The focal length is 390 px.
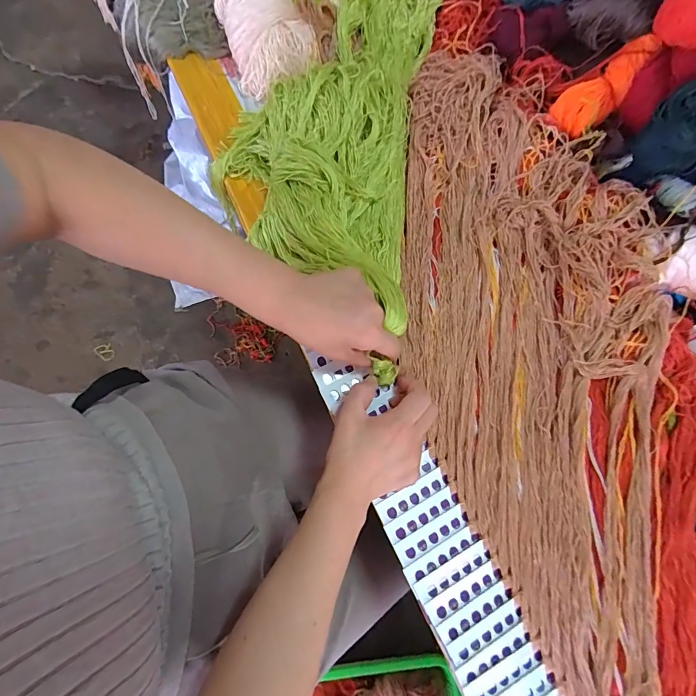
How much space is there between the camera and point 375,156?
1.547 feet

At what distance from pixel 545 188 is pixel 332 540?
0.425 m

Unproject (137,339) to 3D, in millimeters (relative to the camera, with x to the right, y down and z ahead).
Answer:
(-558, -21, 1039)

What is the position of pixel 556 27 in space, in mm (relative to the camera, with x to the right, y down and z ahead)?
(229, -351, 429)

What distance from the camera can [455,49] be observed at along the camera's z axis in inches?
19.72

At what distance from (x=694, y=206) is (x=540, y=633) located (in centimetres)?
43.0

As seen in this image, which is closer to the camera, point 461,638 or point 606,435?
point 461,638

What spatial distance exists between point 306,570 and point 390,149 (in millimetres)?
458

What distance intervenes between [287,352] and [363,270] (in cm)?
69.4

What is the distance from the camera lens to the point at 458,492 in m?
0.398

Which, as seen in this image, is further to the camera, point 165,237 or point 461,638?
point 461,638

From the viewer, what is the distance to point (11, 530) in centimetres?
19.4

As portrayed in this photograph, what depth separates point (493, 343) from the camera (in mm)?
425

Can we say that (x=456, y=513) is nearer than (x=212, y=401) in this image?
Yes

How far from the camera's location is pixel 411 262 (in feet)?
1.474

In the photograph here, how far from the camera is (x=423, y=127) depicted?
18.71 inches

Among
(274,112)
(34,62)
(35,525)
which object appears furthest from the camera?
(34,62)

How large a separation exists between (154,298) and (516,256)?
37.24 inches

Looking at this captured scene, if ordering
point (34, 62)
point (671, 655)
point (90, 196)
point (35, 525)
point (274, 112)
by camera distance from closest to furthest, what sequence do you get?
point (35, 525)
point (90, 196)
point (671, 655)
point (274, 112)
point (34, 62)

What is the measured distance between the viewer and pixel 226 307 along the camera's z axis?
3.540 feet

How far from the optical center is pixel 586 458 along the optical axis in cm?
39.3

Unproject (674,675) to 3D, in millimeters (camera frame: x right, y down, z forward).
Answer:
(295, 296, 355)

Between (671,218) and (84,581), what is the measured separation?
0.556m
